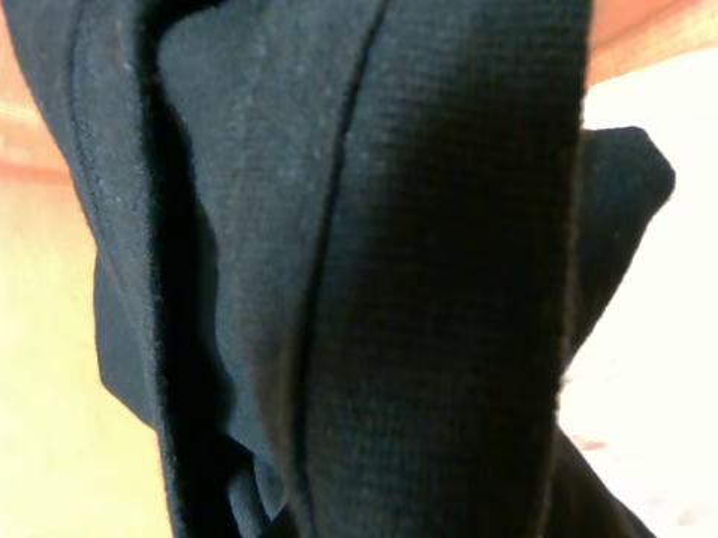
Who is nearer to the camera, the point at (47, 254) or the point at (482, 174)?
the point at (482, 174)

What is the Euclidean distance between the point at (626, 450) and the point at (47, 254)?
roughly 17.5 in

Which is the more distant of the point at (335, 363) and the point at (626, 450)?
the point at (626, 450)

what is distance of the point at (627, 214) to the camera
roughly 3.3 in

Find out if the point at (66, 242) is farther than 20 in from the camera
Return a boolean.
false

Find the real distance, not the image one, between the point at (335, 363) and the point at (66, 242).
roughly 17.2 in

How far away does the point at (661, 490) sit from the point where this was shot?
roughly 9.4 in

